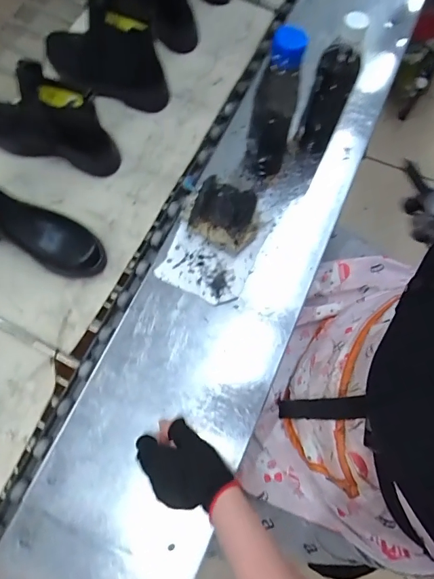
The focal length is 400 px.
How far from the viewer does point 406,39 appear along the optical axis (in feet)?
2.68

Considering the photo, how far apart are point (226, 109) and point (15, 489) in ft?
2.25

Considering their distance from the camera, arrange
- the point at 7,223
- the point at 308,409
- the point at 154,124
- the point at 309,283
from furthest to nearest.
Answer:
the point at 154,124 > the point at 309,283 > the point at 7,223 > the point at 308,409

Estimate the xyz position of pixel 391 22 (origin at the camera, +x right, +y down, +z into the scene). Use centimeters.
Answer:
(35.4, -54.1, 81.8)

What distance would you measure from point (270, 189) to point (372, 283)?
0.22 metres

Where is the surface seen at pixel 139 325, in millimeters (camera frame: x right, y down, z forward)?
(-110, 51, 572)

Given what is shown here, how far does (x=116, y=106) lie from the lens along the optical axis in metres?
0.72

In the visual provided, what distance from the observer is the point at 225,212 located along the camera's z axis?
56.0 cm

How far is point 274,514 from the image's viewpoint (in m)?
0.51

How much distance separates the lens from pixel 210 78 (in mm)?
751

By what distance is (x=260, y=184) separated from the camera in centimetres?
65.3

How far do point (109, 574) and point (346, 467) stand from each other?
1.028 ft

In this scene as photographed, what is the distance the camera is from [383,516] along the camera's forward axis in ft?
1.28

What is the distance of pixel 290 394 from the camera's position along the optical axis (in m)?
0.57

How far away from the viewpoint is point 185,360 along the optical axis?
22.29 inches

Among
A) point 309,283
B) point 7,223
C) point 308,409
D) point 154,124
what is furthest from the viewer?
point 154,124

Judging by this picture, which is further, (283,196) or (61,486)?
(283,196)

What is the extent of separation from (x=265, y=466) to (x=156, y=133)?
563mm

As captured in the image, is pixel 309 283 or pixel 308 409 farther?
pixel 309 283

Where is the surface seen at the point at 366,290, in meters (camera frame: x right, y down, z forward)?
(0.214, 0.001, 0.577)

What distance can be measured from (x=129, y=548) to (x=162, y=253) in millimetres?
389

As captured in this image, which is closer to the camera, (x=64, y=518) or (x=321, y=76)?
(x=64, y=518)

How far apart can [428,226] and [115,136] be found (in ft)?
1.70
